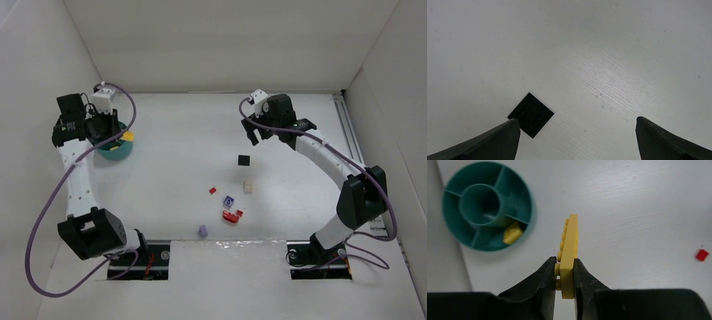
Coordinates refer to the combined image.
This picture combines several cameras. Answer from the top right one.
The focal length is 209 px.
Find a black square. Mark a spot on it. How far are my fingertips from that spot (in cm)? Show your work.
Where the fingertips would meet: pixel (577, 123), depth: about 14.9 cm
Black square: pixel (531, 115), depth: about 29.9 cm
Forward = object depth - fingertip depth = 29.9 - 14.9 = 15.0 cm
Right of the fingertips: about -7.2 cm
Down from the fingertips: about 0.9 cm
Distance = sqrt(forward^2 + right^2 + down^2) = sqrt(15.0^2 + (-7.2)^2 + 0.9^2) = 16.7 cm
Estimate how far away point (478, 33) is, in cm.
29.0
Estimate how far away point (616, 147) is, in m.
0.317
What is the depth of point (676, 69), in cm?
32.9
